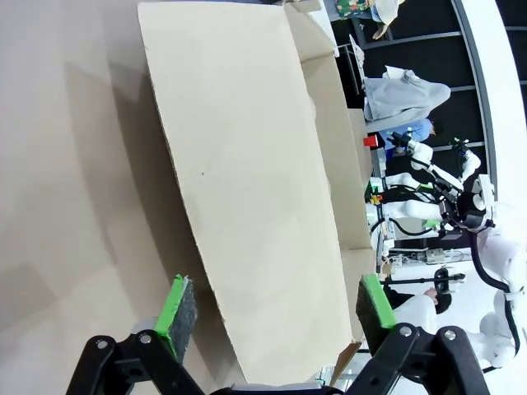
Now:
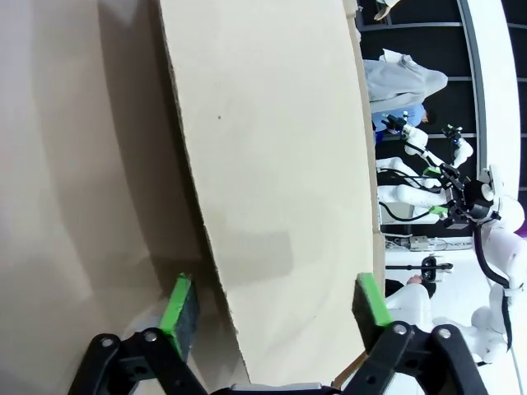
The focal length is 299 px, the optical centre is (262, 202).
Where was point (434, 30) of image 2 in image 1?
[434, 41]
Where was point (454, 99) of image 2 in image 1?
[460, 109]
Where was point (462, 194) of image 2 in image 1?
[455, 206]
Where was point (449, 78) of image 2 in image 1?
[452, 89]
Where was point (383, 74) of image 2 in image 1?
[387, 91]
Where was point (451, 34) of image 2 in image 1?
[452, 44]
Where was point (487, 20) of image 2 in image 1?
[485, 26]
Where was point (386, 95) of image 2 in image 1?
[392, 112]
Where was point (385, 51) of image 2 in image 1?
[388, 68]
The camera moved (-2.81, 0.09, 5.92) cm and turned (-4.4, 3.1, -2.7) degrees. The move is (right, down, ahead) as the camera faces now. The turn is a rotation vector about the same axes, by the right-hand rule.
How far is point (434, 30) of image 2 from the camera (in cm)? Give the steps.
In image 1: (434, 41)
Lens distortion: too large to triangulate
Estimated depth ≈ 315.6 cm
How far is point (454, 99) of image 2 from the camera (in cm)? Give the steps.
In image 1: (460, 109)
Lens distortion: too large to triangulate
Estimated depth ≈ 346.8 cm
